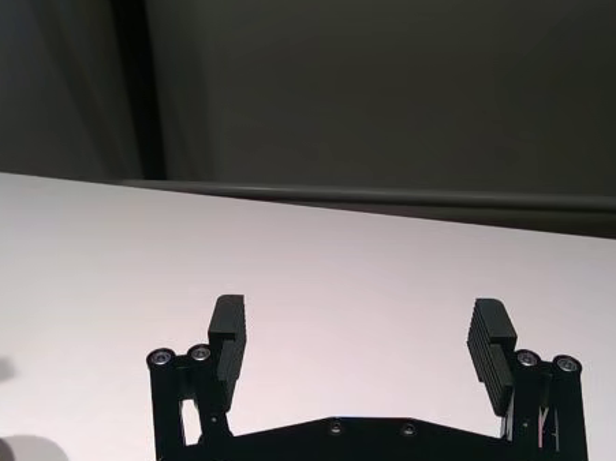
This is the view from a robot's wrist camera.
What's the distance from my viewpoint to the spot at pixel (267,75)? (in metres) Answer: 0.896 m, roughly.
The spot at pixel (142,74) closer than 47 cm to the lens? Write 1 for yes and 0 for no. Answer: 0
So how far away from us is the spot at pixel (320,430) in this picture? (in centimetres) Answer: 11.4 cm or so.
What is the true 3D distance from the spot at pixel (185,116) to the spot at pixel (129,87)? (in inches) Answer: Around 4.5 in, point to point.
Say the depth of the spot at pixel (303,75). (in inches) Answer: Approximately 34.9 in.
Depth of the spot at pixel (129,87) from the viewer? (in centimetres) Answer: I'd say 96.8 cm.
